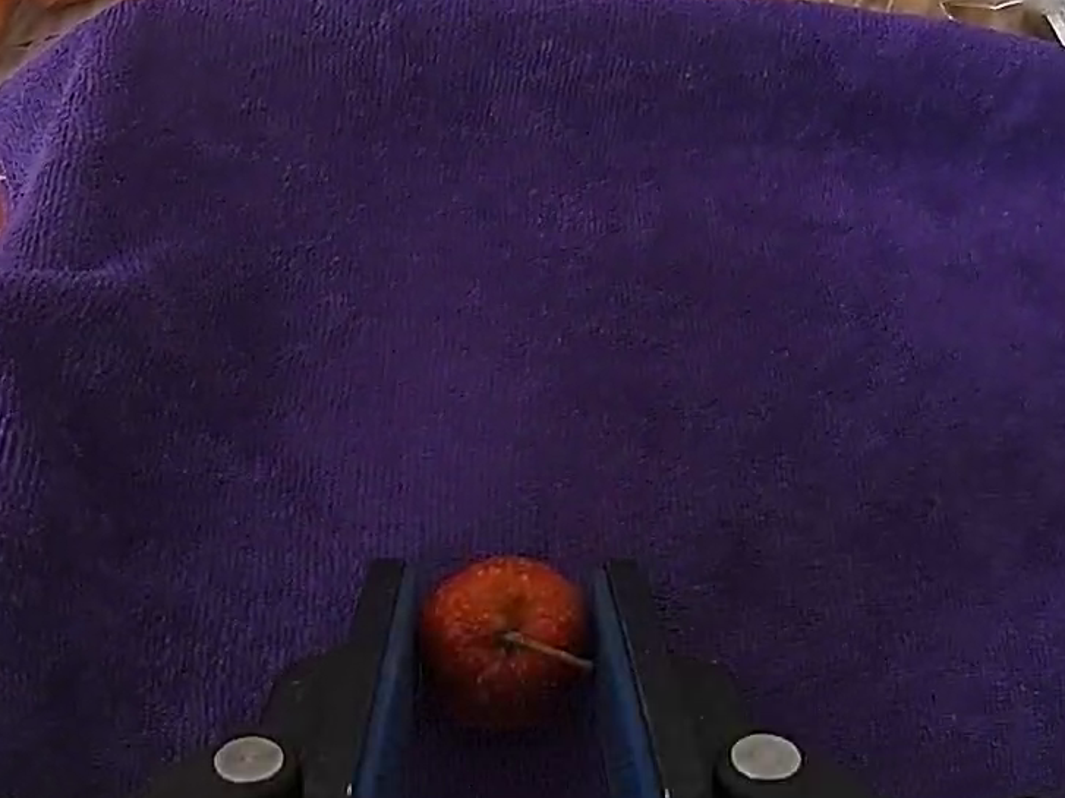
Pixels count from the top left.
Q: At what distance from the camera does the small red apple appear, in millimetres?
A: It's roughly 110 mm from the lens.
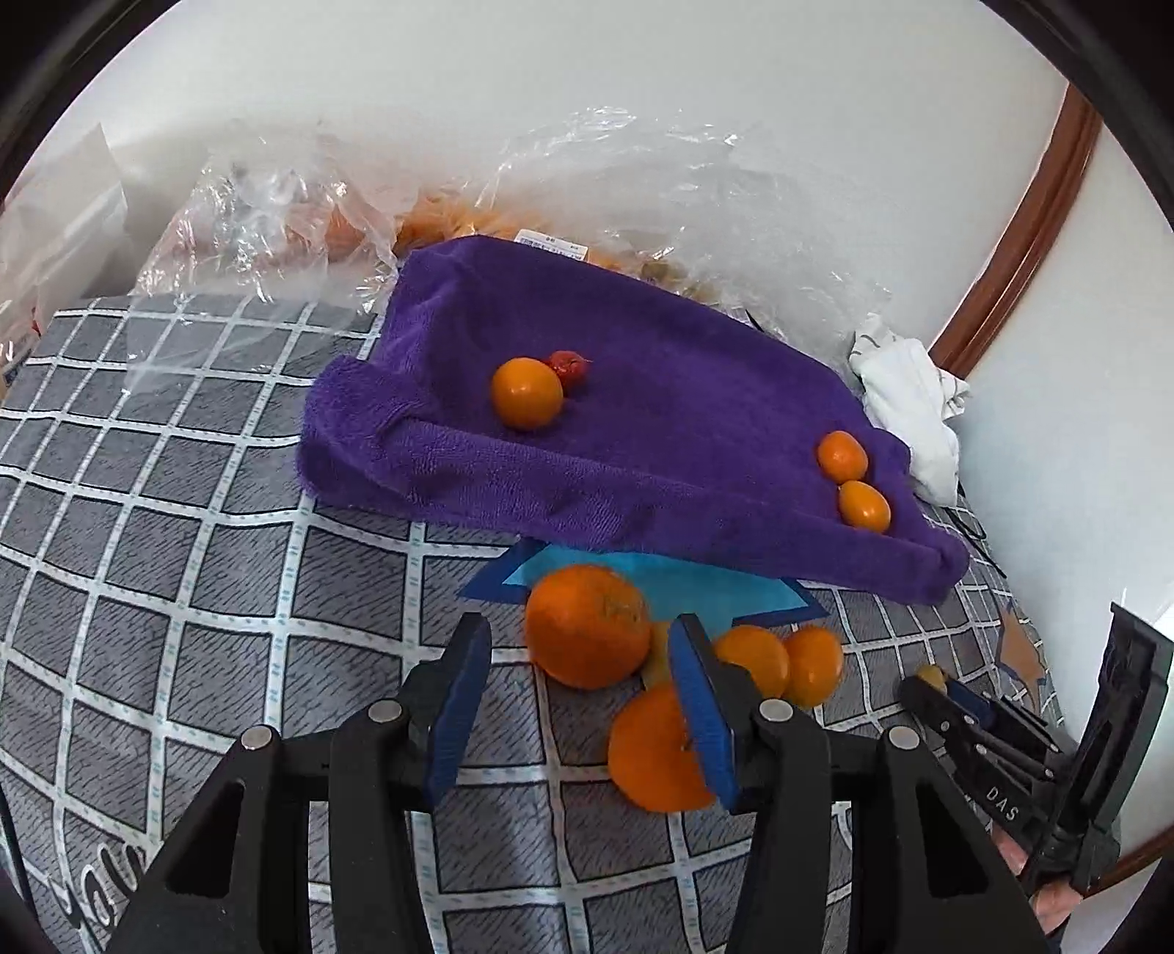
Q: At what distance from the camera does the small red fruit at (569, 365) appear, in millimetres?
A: It's roughly 218 mm from the lens.
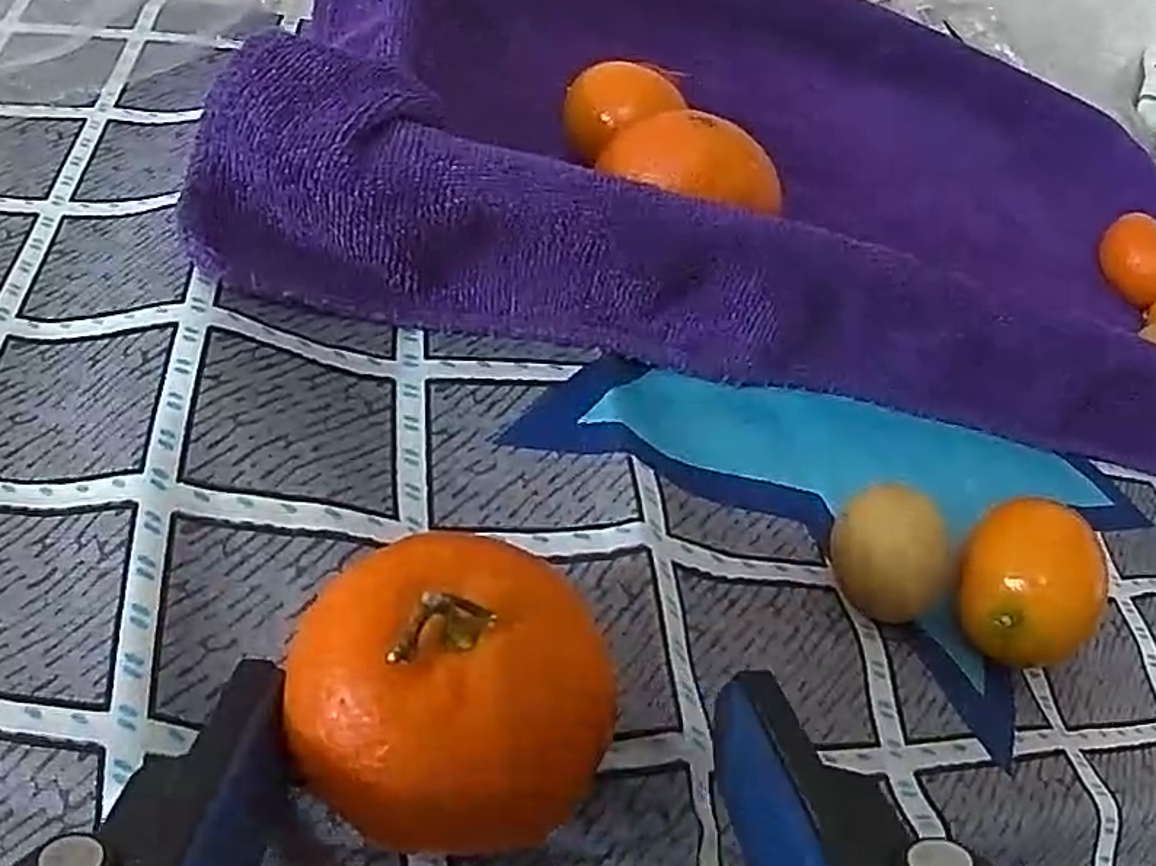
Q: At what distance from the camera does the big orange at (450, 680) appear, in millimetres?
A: It's roughly 99 mm from the lens.
